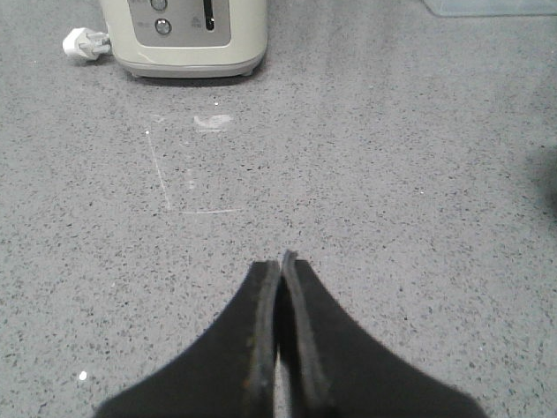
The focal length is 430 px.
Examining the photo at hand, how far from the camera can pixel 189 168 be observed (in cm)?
34.1

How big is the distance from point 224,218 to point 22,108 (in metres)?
0.233

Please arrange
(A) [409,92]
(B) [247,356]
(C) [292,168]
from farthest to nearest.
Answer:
(A) [409,92], (C) [292,168], (B) [247,356]

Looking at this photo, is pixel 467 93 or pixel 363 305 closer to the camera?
pixel 363 305

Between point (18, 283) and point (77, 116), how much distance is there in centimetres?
17.4

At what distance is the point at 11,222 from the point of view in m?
0.301

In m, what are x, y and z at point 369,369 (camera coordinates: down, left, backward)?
(0.025, -0.014, -0.069)

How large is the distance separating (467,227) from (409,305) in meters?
0.082

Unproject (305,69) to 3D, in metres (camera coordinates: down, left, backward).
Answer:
(-0.147, -0.029, -0.448)

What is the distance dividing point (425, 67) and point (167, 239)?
1.080ft

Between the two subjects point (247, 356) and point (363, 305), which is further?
point (363, 305)

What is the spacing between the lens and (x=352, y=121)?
0.388 metres

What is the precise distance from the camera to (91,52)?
0.439 meters

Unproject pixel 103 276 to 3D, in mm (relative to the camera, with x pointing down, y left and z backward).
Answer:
(42, 109, -273)

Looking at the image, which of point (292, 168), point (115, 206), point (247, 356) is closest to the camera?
point (247, 356)

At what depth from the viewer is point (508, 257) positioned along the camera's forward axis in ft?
0.944

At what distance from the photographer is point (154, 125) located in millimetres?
379

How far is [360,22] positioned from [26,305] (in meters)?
0.464

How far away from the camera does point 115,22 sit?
1.225 feet

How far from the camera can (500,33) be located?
20.11 inches

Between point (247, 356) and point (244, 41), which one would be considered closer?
point (247, 356)

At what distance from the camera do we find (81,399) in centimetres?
22.4

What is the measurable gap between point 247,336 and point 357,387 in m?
0.023
